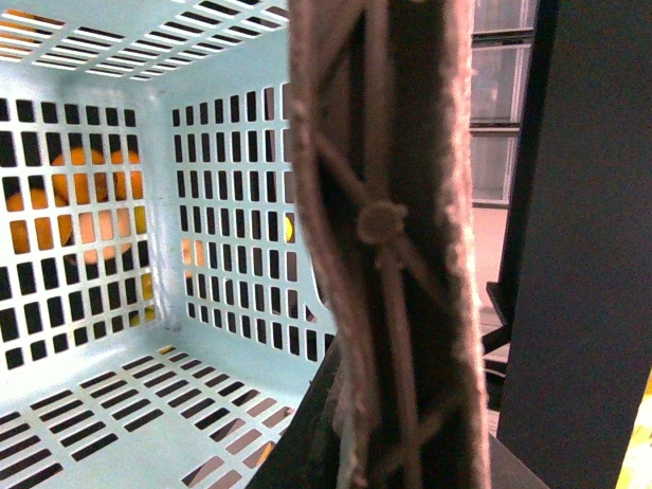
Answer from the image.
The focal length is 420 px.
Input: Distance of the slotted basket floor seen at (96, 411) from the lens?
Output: ~27.6 cm.
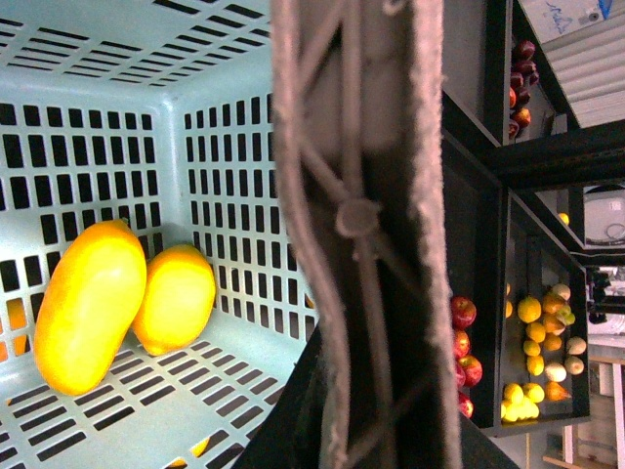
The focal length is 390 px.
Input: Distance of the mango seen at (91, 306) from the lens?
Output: ~24.7 cm.
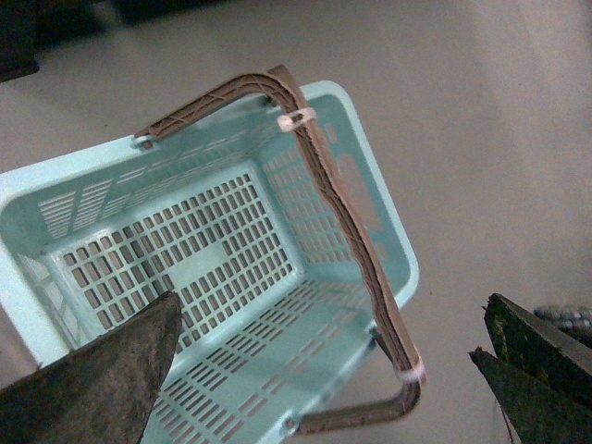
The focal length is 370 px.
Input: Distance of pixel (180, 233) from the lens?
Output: ~48.7 cm.
